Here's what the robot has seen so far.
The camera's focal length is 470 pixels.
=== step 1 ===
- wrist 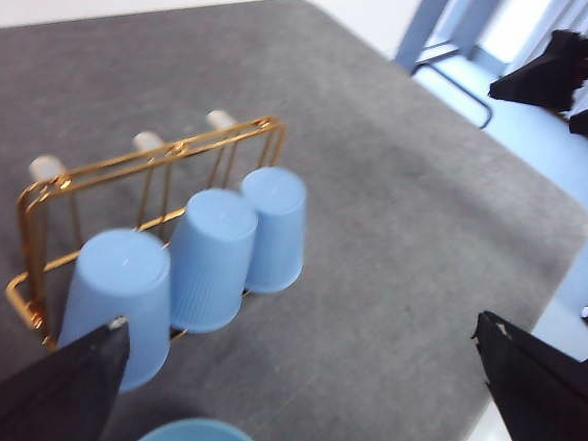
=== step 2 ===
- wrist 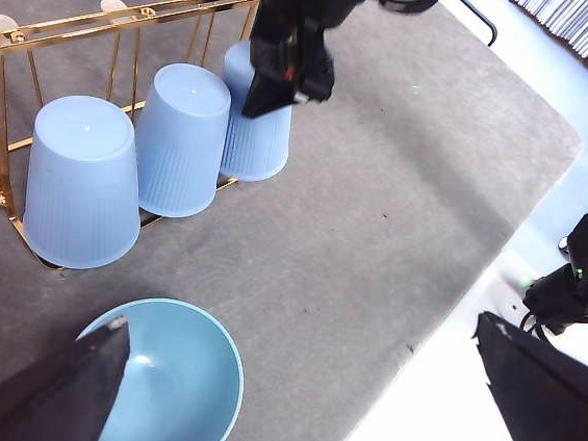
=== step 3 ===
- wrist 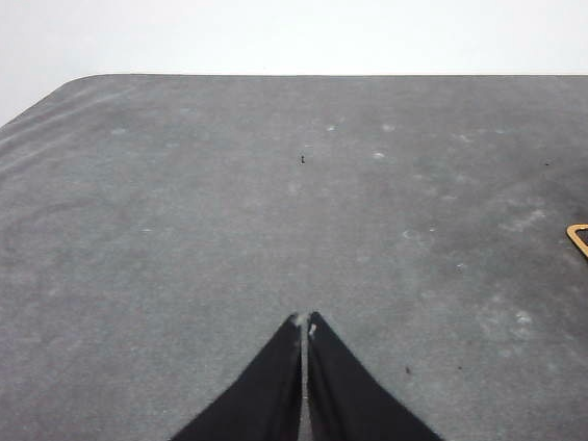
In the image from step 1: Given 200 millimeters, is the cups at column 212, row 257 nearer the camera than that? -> Nope.
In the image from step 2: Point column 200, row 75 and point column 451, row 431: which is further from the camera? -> The farther one is point column 451, row 431.
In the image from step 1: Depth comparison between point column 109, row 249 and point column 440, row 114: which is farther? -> It's point column 440, row 114.
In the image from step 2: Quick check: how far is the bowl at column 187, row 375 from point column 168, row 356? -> Close to 22 millimeters.
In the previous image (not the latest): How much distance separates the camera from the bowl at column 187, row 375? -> Somewhere near 374 millimeters.
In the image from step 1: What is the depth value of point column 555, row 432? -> Maybe 89 millimeters.
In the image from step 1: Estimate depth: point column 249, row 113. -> It's roughly 742 millimeters from the lens.
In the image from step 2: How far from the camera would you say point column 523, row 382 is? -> 98 millimeters, roughly.
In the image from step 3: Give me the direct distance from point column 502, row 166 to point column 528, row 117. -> Estimated: 150 millimeters.
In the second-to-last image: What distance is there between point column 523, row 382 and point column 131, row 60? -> Straight line: 562 millimeters.
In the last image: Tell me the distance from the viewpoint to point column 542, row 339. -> Close to 277 millimeters.
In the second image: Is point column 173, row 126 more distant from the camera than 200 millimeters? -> Yep.
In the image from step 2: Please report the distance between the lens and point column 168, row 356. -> The camera is 378 millimeters from point column 168, row 356.
